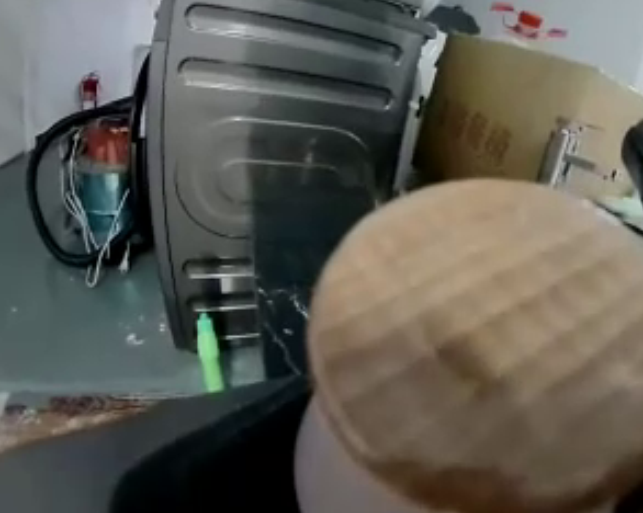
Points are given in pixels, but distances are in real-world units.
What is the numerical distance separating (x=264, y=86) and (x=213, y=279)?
0.43 metres

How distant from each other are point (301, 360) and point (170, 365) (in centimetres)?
78.9

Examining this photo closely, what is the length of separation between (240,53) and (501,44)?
573 mm

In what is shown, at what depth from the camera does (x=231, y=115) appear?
2.045 ft

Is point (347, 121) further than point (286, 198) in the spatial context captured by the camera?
Yes

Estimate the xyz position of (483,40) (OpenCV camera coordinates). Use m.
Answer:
(0.370, -0.552, 0.657)

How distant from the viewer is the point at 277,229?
0.33 meters

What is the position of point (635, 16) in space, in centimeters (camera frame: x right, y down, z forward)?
(98.4, -83.6, 59.4)

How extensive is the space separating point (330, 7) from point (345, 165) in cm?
32.2

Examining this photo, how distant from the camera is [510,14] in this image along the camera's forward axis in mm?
633

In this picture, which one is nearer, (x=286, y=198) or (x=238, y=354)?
(x=286, y=198)

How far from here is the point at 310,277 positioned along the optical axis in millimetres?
260

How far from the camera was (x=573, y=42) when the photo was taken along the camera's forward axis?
2.845ft

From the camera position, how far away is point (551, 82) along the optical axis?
484 mm

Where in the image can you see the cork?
[497,345]

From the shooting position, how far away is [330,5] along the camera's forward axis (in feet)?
1.75

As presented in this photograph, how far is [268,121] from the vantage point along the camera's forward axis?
25.28 inches

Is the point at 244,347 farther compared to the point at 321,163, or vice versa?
the point at 244,347
